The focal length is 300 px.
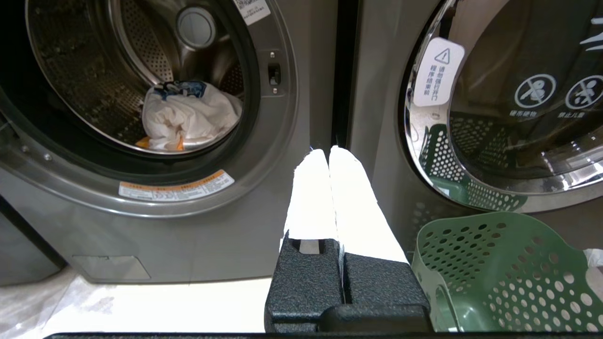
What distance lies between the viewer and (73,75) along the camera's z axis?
0.703 m

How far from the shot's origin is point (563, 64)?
42.8 cm

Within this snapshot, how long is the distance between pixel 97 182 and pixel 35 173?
0.100 meters

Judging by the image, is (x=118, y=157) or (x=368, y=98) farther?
(x=118, y=157)

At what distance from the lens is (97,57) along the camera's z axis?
0.810 meters

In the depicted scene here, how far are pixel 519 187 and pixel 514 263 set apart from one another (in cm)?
19.7

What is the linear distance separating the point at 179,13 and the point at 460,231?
2.997ft

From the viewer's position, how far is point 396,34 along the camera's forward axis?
0.399 meters

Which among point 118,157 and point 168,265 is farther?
point 168,265

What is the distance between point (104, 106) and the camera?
80.7cm

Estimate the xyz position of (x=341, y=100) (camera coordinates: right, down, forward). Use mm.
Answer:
(72, -122, 536)

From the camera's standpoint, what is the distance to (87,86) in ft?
2.451

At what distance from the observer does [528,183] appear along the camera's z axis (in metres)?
0.563

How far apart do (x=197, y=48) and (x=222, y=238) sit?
60.0cm

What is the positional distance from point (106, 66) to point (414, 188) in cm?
85.6

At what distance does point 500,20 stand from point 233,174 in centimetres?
49.7

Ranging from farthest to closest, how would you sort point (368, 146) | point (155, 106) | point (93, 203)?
point (155, 106), point (93, 203), point (368, 146)

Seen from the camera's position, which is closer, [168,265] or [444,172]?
[444,172]

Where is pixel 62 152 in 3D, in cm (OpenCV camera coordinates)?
(-44.6, -3.2, 56.9)

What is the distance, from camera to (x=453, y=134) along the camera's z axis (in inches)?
19.56

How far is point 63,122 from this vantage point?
58.7 centimetres

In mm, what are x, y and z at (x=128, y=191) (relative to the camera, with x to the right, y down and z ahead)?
(-356, 46, 629)

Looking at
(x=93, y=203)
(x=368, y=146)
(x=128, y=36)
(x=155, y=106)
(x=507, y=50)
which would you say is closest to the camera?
(x=507, y=50)
